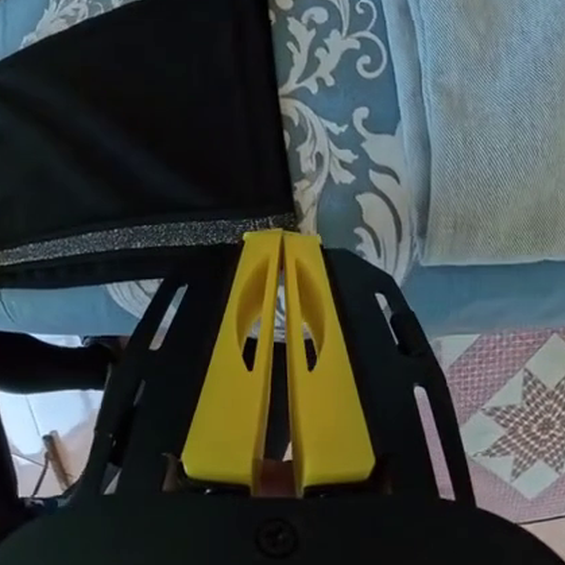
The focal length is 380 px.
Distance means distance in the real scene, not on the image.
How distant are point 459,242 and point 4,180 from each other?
12.66 inches

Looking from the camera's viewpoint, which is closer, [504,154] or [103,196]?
[504,154]

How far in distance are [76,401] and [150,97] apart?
1152 mm

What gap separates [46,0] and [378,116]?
11.35 inches

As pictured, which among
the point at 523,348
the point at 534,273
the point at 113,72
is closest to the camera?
the point at 534,273

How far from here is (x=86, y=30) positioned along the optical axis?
21.1 cm

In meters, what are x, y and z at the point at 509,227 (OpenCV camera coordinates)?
(0.095, -0.022, 0.142)

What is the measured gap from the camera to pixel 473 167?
137 mm

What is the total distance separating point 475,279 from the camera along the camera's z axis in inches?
6.95

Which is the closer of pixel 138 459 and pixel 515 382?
pixel 138 459

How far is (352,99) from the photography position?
177 millimetres

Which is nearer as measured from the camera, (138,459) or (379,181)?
(138,459)

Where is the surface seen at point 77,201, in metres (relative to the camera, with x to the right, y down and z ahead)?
(-0.138, -0.052, 0.229)

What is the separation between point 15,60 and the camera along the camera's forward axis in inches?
9.26

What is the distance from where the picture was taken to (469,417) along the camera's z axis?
715mm

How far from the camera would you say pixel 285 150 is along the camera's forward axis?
0.191 m

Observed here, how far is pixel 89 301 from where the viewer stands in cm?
24.4

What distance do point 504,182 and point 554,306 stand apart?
0.088 m

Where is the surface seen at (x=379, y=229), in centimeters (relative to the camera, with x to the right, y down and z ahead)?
(4.9, -2.6, 18.5)

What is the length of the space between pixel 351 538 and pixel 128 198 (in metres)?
0.217

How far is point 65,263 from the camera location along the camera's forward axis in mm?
238

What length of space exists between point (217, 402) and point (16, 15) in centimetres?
37.6

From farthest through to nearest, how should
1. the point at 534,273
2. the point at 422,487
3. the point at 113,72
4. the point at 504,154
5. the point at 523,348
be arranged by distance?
the point at 523,348 > the point at 113,72 > the point at 534,273 > the point at 504,154 > the point at 422,487
